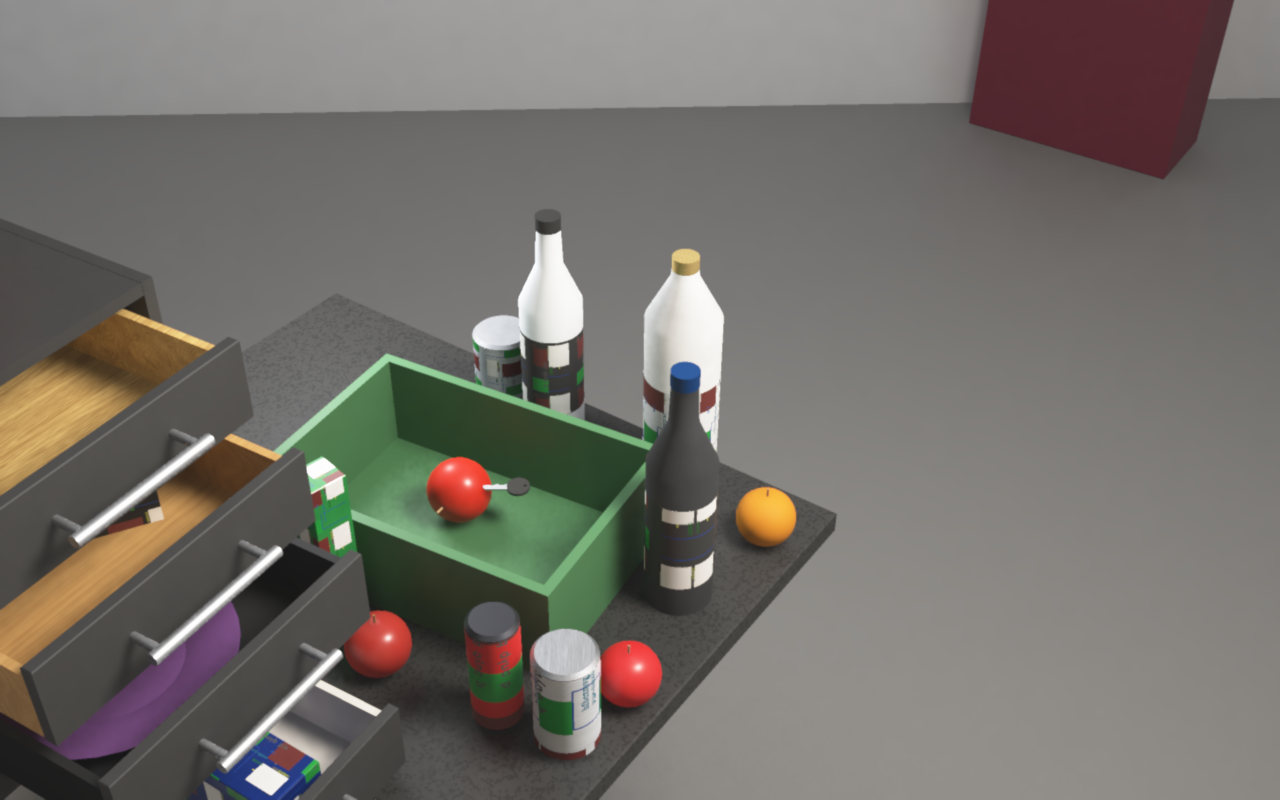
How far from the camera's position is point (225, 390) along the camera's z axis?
117.3cm

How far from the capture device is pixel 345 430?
5.555 ft

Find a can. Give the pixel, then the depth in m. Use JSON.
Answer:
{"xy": [495, 665], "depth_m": 1.381}

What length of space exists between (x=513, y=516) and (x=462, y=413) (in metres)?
0.139

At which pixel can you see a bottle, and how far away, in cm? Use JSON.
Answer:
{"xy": [681, 503], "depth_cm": 147.3}

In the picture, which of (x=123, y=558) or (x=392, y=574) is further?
(x=392, y=574)

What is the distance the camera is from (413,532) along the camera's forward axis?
166.8 cm

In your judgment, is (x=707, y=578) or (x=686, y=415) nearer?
(x=686, y=415)

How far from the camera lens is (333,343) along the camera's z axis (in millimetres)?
1970

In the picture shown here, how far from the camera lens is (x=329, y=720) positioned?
1.409m

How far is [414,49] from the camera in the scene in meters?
4.285

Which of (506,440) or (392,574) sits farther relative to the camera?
(506,440)

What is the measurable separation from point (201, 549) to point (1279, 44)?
13.736 ft

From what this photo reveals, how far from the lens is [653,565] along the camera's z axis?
1.542 meters

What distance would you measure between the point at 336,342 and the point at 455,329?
1511 mm

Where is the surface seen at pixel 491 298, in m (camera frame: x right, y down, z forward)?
(-0.367, -0.251, 3.589)

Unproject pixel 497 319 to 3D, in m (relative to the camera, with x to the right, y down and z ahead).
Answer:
(-0.179, -0.101, 1.824)

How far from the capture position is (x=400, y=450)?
1785 millimetres

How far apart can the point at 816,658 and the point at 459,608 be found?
128.0 cm
